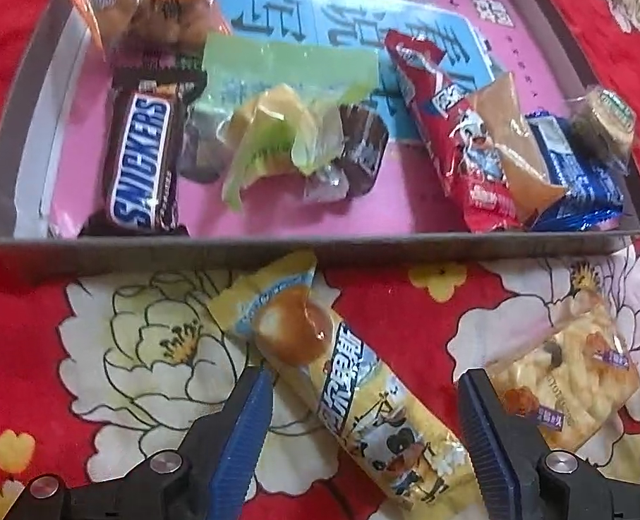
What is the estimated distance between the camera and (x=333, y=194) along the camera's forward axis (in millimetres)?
155

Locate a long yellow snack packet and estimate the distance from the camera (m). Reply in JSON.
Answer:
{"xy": [370, 403], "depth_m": 0.130}

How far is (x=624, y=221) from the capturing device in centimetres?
20.3

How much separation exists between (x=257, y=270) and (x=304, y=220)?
30 millimetres

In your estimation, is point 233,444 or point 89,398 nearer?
point 233,444

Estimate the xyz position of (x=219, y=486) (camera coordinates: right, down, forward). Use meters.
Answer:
(-0.021, 0.044, 0.077)

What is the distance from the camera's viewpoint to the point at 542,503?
6.4 cm

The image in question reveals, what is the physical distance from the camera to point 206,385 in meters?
0.14

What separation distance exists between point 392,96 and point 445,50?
0.06m

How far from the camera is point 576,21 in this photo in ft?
0.95

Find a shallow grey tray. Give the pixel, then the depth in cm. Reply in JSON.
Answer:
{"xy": [307, 251], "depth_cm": 14.0}

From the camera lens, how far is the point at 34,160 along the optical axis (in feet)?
0.46

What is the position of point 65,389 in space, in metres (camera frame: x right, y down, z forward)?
(-0.085, 0.042, 0.122)

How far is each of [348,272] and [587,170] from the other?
13.4cm

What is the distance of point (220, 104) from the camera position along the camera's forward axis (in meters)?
0.17

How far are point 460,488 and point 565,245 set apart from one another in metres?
0.12

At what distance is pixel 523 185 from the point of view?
168mm

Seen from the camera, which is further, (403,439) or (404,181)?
(404,181)

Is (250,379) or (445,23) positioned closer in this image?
(250,379)
